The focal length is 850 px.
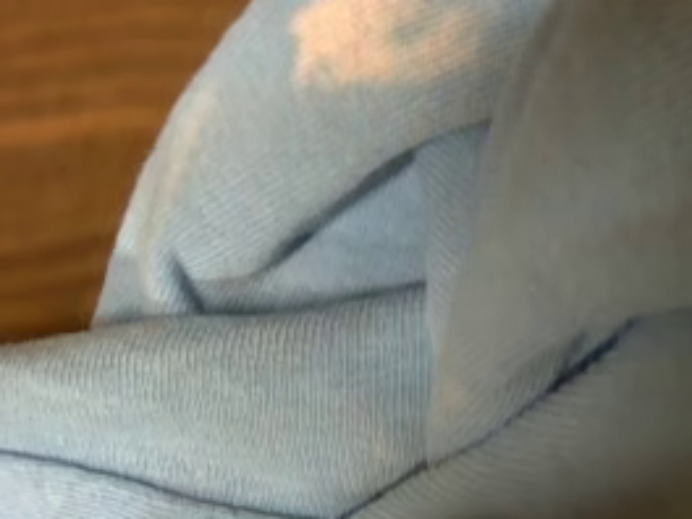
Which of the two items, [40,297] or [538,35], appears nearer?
[538,35]

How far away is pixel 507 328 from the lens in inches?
3.64

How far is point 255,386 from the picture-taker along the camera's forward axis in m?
0.10

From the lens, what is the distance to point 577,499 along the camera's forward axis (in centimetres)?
9.3

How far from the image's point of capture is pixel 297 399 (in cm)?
10.3

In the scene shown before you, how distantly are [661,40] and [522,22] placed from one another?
15 millimetres

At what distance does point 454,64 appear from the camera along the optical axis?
0.09m

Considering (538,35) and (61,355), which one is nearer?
(538,35)

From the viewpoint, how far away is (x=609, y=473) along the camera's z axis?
0.300 ft

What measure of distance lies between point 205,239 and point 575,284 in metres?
0.04

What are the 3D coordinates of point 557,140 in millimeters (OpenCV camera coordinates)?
(23, -13, 89)

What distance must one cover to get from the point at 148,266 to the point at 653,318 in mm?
62

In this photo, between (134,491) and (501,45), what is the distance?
0.07 meters

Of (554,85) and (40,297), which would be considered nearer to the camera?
(554,85)

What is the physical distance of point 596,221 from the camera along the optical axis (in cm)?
8.8

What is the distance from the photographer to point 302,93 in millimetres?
100

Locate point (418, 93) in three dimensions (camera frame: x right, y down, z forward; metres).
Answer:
(0.008, -0.018, 0.095)

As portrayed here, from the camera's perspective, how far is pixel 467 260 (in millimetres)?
95

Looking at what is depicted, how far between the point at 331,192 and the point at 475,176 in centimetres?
1.7

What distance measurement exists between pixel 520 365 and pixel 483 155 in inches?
0.93

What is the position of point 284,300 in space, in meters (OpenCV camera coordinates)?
(-0.007, 0.005, 0.106)
